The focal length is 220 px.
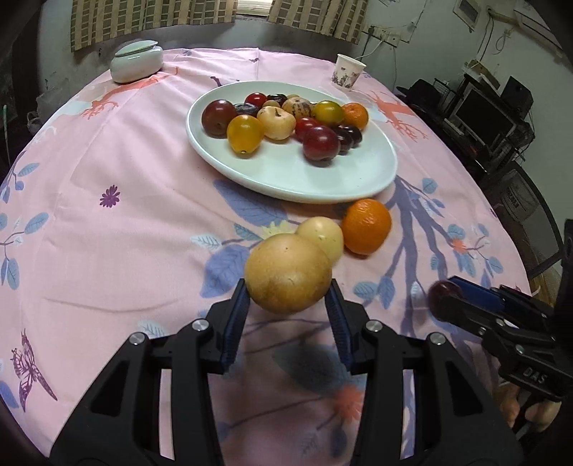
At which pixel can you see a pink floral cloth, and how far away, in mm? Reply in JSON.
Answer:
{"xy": [125, 233], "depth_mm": 145}

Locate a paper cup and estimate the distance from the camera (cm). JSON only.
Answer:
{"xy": [349, 72], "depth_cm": 40.0}

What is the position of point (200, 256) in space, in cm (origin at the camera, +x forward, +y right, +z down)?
(15.0, -6.2, 2.1)

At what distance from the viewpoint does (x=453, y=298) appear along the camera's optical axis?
0.108 m

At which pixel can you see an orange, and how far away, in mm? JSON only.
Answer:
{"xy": [366, 227], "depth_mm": 162}

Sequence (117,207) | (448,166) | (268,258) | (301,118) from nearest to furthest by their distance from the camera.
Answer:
(268,258) < (117,207) < (301,118) < (448,166)

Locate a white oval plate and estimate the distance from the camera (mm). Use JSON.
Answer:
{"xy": [304, 179], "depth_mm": 214}

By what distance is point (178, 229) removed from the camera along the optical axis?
0.520 ft

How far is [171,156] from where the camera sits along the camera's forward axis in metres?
0.203

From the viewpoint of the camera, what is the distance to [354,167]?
0.813 ft

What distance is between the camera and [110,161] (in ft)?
0.594

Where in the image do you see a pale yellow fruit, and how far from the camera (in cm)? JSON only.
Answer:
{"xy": [322, 235], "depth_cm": 14.9}

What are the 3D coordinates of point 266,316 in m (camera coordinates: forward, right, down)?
(0.136, -0.013, 0.058)

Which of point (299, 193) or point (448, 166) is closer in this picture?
point (299, 193)

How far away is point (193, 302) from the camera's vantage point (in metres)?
0.130

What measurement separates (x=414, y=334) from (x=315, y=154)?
195 mm

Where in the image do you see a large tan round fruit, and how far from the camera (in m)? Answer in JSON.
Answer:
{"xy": [288, 272], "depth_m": 0.101}

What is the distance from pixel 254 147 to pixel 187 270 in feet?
0.438

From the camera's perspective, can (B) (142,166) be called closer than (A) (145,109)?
Yes

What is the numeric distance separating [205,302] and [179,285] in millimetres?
22

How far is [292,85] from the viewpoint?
306 mm

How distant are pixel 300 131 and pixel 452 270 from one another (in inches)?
9.44

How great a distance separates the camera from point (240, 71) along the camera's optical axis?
0.402m
